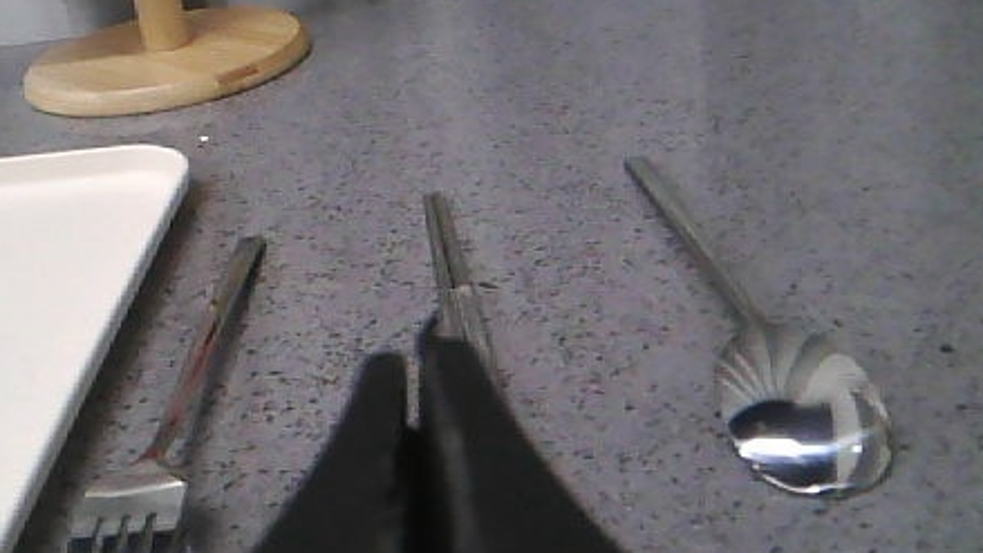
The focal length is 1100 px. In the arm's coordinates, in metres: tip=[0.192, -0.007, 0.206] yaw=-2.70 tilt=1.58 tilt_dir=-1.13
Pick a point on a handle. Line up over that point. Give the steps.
Handle: pixel (211, 348)
Going straight down, the gripper lands: below the image
Offset right in the image ≈ -0.073 m
Offset up in the image ≈ 0.182 m
Image right, in the arm's axes = (cos(yaw), sin(yaw)) = (cos(-2.70), sin(-2.70)) = (-0.904, -0.427)
Image up, in the arm's axes = (-sin(yaw), cos(yaw)) = (0.427, -0.904)
Move = offset right * image right + offset up * image up = -0.073 * (-0.904, -0.427) + 0.182 * (0.427, -0.904) = (0.144, -0.133) m
New position = tip + move = (0.192, -0.007) + (0.144, -0.133) = (0.336, -0.140) m
Distance to move = sqrt(0.144^2 + (-0.133)^2) = 0.196 m
Lined up to begin with (within 0.02 m)? 0.196 >= 0.02, so no
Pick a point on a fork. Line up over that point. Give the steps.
Fork: pixel (130, 511)
Going straight down, the gripper lands: below the image
Offset right in the image ≈ -0.076 m
Offset up in the image ≈ 0.103 m
Image right, in the arm's axes = (cos(yaw), sin(yaw)) = (cos(-2.70), sin(-2.70)) = (-0.904, -0.427)
Image up, in the arm's axes = (-sin(yaw), cos(yaw)) = (0.427, -0.904)
Move = offset right * image right + offset up * image up = -0.076 * (-0.904, -0.427) + 0.103 * (0.427, -0.904) = (0.113, -0.061) m
New position = tip + move = (0.192, -0.007) + (0.113, -0.061) = (0.305, -0.068) m
Distance to move = sqrt(0.113^2 + (-0.061)^2) = 0.128 m
Lined up to begin with (within 0.02 m)? 0.128 >= 0.02, so no
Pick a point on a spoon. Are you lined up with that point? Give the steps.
Spoon: pixel (802, 410)
Going straight down, the gripper lands: below the image
Offset right in the image ≈ 0.077 m
Offset up in the image ≈ 0.122 m
Image right, in the arm's axes = (cos(yaw), sin(yaw)) = (cos(-2.70), sin(-2.70)) = (-0.904, -0.427)
Image up, in the arm's axes = (-sin(yaw), cos(yaw)) = (0.427, -0.904)
Move = offset right * image right + offset up * image up = 0.077 * (-0.904, -0.427) + 0.122 * (0.427, -0.904) = (-0.018, -0.143) m
New position = tip + move = (0.192, -0.007) + (-0.018, -0.143) = (0.174, -0.150) m
Distance to move = sqrt((-0.018)^2 + (-0.143)^2) = 0.144 m
Lined up (within 0.02 m)? 0.144 >= 0.02, so no
